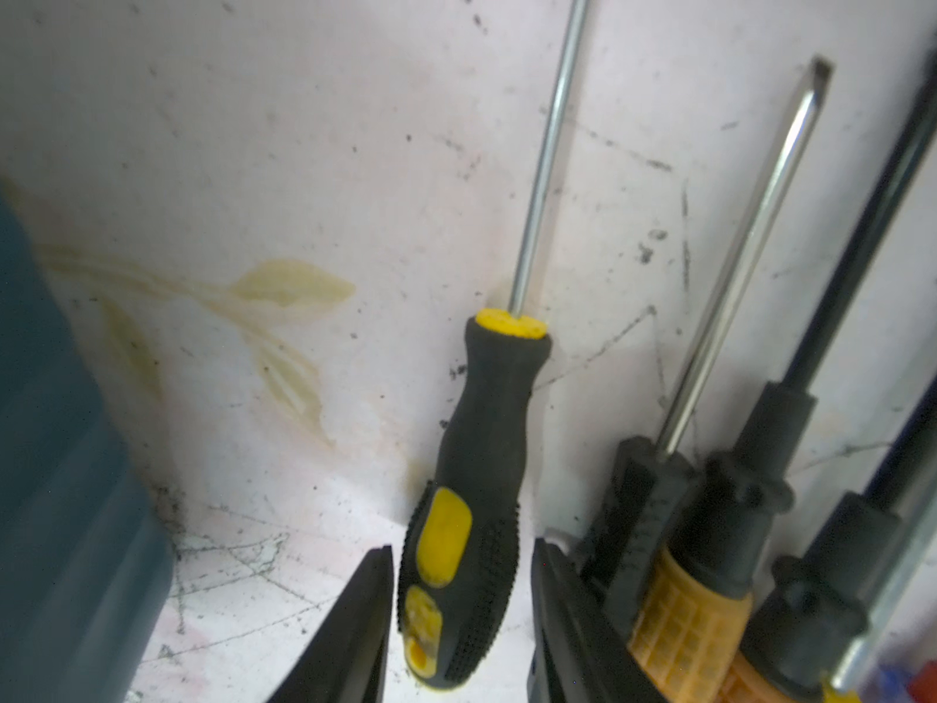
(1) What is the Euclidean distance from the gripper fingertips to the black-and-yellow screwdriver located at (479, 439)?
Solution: ~3.7 centimetres
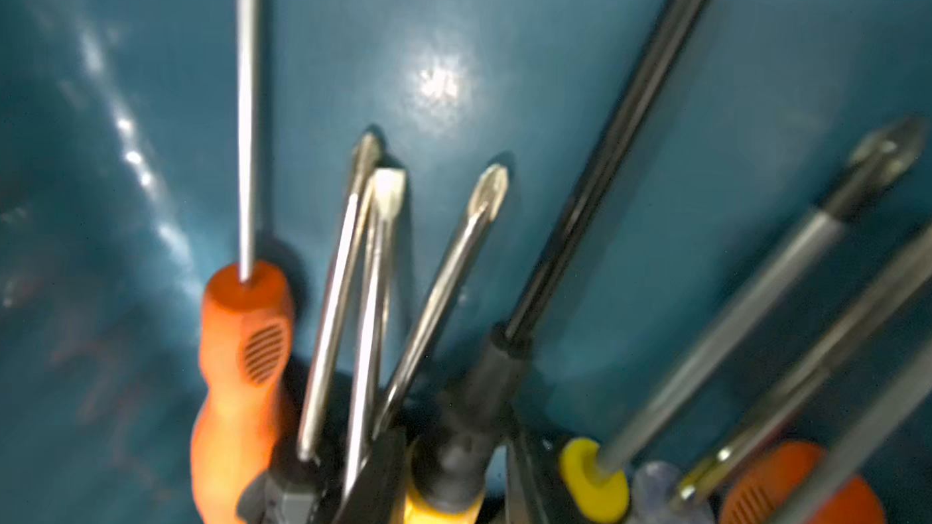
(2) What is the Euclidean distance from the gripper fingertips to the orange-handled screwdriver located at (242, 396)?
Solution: ~4.8 centimetres
